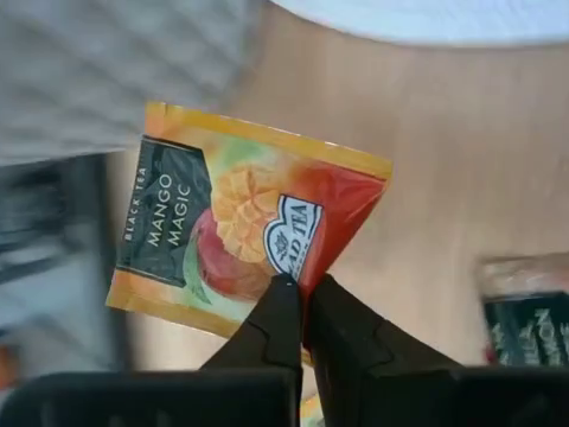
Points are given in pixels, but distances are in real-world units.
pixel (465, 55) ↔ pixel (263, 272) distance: 0.095 metres
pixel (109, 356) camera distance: 0.280 metres
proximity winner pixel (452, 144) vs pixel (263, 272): pixel (263, 272)
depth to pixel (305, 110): 0.163 metres
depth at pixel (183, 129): 0.109 metres
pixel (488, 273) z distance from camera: 0.138 metres
